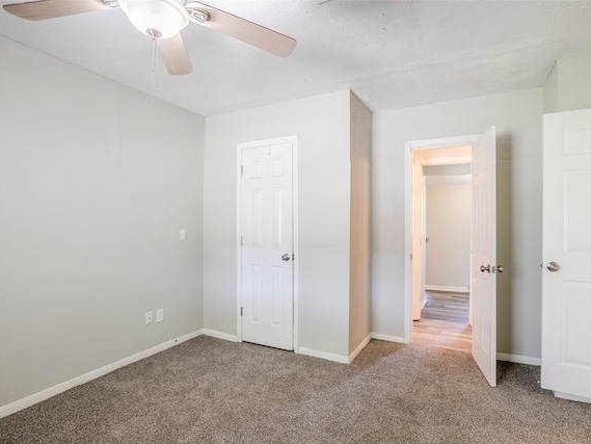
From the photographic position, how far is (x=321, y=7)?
176 centimetres

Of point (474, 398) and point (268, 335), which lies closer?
point (474, 398)

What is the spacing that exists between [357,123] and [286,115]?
28.8 inches

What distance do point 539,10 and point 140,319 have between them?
3.79m

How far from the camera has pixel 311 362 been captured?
2864 millimetres

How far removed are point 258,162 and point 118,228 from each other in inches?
57.6

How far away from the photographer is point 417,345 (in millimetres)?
3238

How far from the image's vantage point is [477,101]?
3007 mm

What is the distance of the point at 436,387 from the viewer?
94.4 inches

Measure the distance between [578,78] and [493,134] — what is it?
0.68 metres

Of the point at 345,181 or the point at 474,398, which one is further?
the point at 345,181

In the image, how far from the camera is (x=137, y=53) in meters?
2.31

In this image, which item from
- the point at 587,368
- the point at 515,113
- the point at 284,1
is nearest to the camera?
the point at 284,1

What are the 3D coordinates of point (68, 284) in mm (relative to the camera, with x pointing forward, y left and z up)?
(2469, 1766, -485)

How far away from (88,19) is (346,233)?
7.79 ft

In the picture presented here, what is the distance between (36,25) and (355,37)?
6.67 feet

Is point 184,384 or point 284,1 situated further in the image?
point 184,384

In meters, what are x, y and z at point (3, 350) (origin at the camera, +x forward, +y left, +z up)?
(2.14, 1.95, -0.86)

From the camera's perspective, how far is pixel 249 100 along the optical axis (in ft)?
10.4

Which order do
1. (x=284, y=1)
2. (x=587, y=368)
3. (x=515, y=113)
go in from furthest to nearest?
(x=515, y=113)
(x=587, y=368)
(x=284, y=1)

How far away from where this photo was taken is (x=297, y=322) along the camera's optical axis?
3.10 m

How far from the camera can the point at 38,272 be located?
231 centimetres

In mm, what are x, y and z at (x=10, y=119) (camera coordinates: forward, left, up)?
(2170, 1931, 699)
